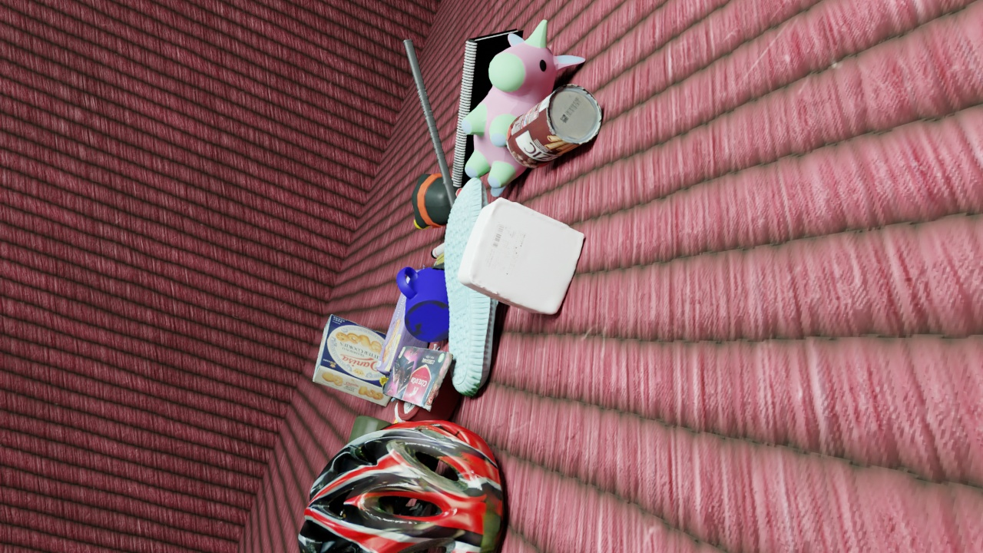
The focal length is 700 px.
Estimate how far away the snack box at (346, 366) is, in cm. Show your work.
Edges: (314, 372), (390, 398)
Physical size ~ 14.9 cm
Size in the image = sqrt((390 - 314)**2 + (398 - 372)**2) = 80 px
Depth = focal length * physical size / size in the image = 700 * 14.9 / 80 = 130.4 cm
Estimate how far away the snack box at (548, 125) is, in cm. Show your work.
Edges: (514, 159), (595, 98)
Physical size ~ 12.1 cm
Size in the image = sqrt((595 - 514)**2 + (159 - 98)**2) = 101 px
Depth = focal length * physical size / size in the image = 700 * 12.1 / 101 = 83.9 cm
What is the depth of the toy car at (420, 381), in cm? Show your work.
Edges: (424, 348), (404, 400)
Physical size ~ 8.4 cm
Size in the image = sqrt((424 - 404)**2 + (400 - 348)**2) = 56 px
Depth = focal length * physical size / size in the image = 700 * 8.4 / 56 = 105.0 cm
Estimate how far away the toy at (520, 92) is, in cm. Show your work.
Edges: (547, 23), (466, 174)
Physical size ~ 23.7 cm
Size in the image = sqrt((547 - 466)**2 + (174 - 23)**2) = 171 px
Depth = focal length * physical size / size in the image = 700 * 23.7 / 171 = 97.0 cm
